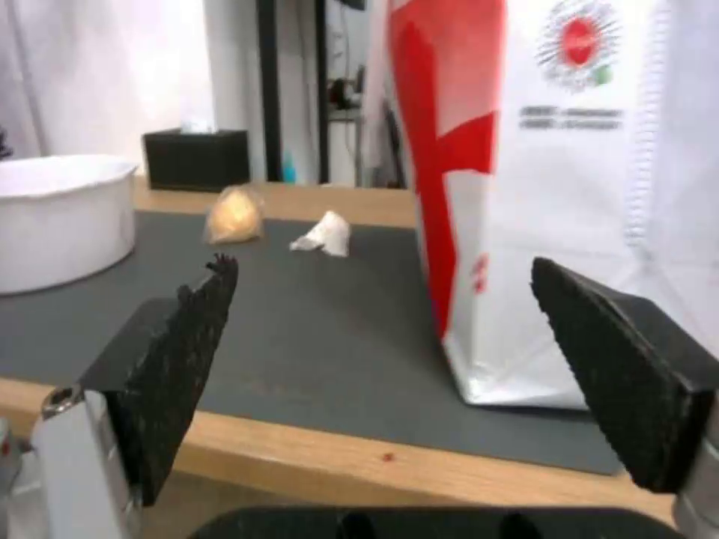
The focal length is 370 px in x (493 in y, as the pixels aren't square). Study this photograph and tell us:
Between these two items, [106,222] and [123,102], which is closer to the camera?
[106,222]

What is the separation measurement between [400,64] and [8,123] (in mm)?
1197

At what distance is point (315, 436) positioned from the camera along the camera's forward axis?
0.261m

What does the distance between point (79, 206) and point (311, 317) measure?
0.290 meters

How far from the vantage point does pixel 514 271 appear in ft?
0.827

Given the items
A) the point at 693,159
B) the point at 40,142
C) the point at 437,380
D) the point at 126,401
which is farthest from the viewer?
the point at 40,142

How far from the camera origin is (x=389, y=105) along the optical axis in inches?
12.81

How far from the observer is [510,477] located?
0.776ft

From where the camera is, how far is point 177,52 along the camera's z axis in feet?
2.849

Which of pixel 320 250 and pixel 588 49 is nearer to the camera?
pixel 588 49

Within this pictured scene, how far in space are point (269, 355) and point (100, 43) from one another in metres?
0.934

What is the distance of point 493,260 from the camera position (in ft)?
0.832

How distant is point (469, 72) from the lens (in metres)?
0.246

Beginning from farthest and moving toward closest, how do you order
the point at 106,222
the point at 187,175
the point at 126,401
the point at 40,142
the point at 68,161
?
the point at 40,142 → the point at 187,175 → the point at 68,161 → the point at 106,222 → the point at 126,401

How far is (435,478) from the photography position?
0.235 m

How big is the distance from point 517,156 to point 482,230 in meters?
0.042

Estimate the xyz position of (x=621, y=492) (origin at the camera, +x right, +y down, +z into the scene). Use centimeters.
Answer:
(16.6, 10.9, 23.0)

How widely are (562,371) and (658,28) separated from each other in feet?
0.568

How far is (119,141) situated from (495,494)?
43.02 inches

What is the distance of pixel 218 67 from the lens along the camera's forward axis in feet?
2.959

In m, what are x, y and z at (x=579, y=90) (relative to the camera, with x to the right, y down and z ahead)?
(0.136, -0.083, 0.225)

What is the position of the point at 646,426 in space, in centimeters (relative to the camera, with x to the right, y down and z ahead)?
(6.3, 2.7, 8.0)

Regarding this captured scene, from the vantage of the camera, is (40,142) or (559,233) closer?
(559,233)
